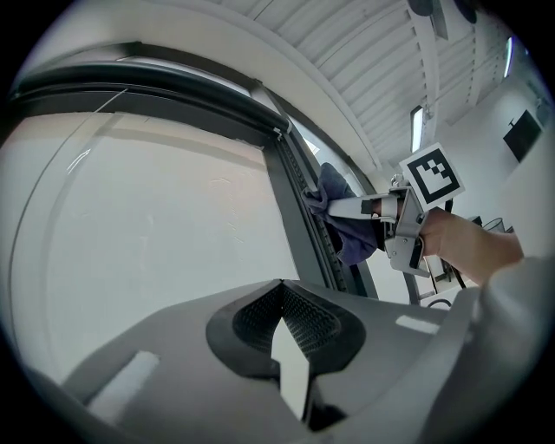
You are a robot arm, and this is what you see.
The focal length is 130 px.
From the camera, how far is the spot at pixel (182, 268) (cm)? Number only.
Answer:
13.4
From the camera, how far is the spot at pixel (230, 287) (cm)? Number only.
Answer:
16.0
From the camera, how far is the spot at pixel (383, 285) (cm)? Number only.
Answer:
54.1
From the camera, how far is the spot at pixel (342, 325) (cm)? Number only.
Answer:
4.5
